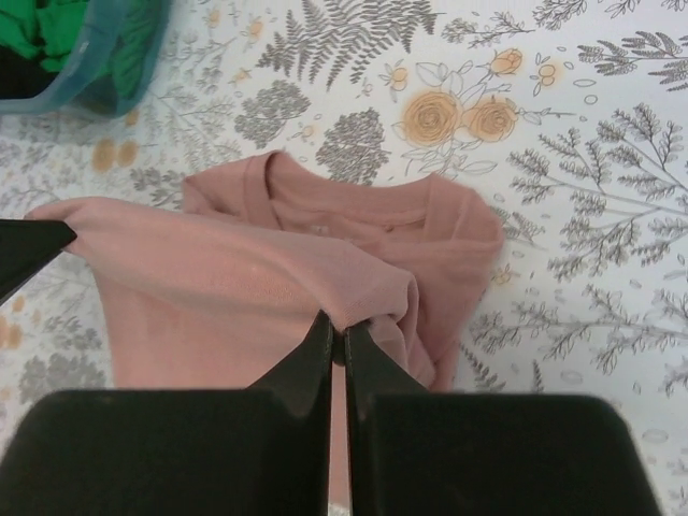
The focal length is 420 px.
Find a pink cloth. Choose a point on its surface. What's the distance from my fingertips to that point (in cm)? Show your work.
Where the fingertips would meet: at (340, 317), depth ≈ 14.9 cm
Pink cloth: at (213, 289), depth ≈ 18.8 cm
Ahead = object depth - fingertip depth = 18.8 - 14.9 = 3.9 cm
Right of the fingertips ≈ -5.7 cm
Down from the fingertips ≈ -0.7 cm
Total distance = √(ahead² + right² + down²) = √(3.9² + (-5.7)² + (-0.7)²) = 6.9 cm
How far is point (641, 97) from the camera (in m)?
0.23
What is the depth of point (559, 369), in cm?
23.4
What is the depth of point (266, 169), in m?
0.34
